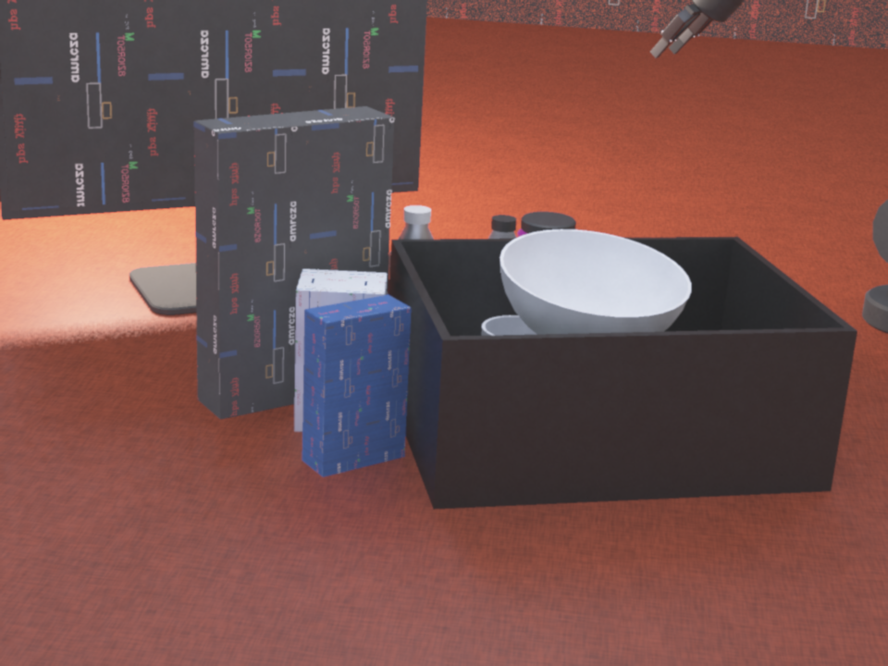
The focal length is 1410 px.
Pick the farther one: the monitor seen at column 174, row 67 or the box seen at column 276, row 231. the monitor
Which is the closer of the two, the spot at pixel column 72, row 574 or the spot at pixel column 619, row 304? the spot at pixel column 72, row 574
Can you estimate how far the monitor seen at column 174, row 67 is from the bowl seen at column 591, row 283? 0.60 metres
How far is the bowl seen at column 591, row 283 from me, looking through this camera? 1.52 metres
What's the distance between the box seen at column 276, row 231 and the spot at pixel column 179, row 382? 0.23 metres
